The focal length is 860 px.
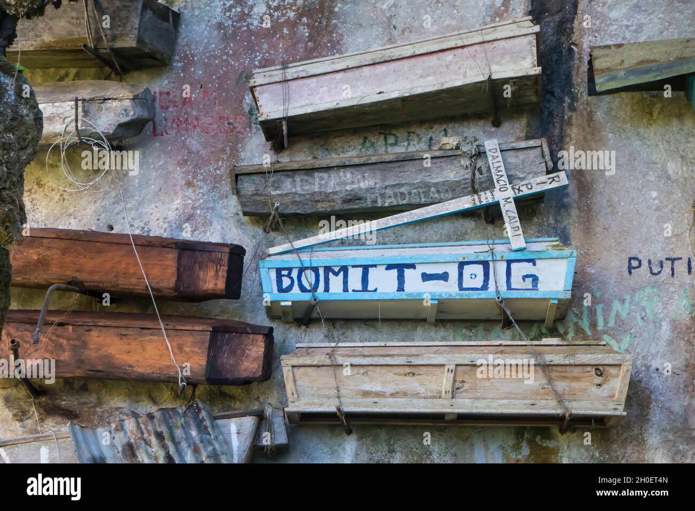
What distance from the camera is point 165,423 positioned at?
18.5 feet

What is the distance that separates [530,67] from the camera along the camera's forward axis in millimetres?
5891

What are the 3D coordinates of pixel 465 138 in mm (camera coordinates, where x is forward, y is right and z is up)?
(6074, 834, 831)

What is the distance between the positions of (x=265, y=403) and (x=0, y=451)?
179cm

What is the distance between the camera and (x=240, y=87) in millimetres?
6949

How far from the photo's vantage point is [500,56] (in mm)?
5969

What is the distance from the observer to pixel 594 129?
626 cm

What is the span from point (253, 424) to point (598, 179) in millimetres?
2992

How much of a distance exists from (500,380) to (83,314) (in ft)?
9.71

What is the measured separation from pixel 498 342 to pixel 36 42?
169 inches

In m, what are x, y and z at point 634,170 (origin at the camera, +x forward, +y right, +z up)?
(6.13, 2.05, 0.61)

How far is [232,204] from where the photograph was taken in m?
6.67

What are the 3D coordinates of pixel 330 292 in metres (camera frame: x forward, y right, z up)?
(5.92, -0.12, -0.25)

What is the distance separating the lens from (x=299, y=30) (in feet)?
22.8

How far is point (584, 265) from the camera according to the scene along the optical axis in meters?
6.05

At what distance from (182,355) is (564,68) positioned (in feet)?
11.5

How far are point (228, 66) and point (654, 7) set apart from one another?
10.9ft

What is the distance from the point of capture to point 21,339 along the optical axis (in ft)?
19.4
